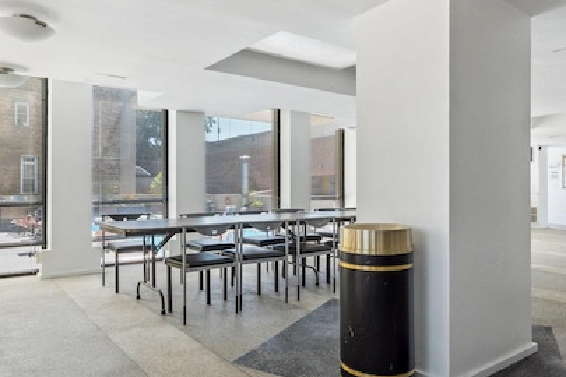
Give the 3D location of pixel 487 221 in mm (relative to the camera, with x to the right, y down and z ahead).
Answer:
(1296, 209, 2928)

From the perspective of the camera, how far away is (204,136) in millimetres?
7411

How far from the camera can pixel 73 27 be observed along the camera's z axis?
3.46 meters

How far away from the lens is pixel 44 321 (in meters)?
3.95

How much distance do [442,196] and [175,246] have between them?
5.15 meters

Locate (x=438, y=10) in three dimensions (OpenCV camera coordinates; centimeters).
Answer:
(93, -108, 274)

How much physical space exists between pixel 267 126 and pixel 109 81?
3.79 metres

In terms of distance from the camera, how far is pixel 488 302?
9.63 feet

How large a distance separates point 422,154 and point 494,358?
1.42 m

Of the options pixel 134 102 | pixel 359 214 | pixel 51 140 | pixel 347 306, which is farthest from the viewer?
pixel 134 102

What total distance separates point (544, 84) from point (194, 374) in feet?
17.3

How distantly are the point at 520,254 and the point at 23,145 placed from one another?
6003mm

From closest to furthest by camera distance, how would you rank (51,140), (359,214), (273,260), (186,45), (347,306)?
(347,306)
(359,214)
(186,45)
(273,260)
(51,140)

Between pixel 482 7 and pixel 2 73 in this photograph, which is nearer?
pixel 482 7

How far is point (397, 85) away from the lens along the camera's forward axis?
2.95m

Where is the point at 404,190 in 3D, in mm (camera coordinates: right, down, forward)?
(775, 13, 2913)

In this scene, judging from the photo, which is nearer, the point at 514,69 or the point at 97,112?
the point at 514,69

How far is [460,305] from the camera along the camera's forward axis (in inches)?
108

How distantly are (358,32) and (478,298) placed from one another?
77.2 inches

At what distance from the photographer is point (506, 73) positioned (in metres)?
3.08

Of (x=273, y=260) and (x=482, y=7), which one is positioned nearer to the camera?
(x=482, y=7)

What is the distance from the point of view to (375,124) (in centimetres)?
308

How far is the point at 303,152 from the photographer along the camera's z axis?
8.54 meters
